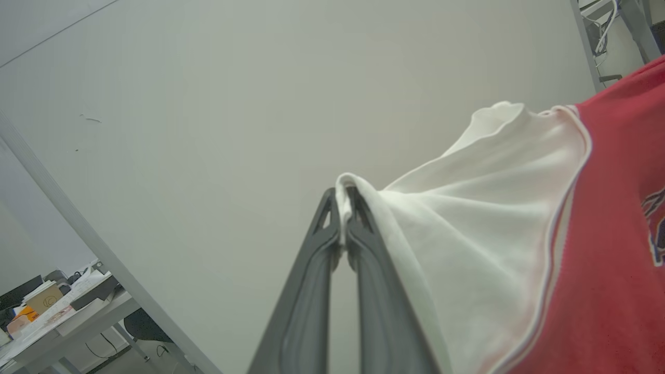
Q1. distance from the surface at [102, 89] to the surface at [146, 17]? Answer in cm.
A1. ~12.2cm

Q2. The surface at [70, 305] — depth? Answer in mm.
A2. Maybe 545mm.

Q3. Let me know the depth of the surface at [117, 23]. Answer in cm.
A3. I'd say 34.8cm.

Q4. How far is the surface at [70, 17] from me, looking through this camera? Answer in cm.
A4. Maybe 33.9cm.

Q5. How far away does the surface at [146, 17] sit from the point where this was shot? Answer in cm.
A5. Roughly 35.4cm from the viewpoint.

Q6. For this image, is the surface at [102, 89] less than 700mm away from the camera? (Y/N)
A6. Y

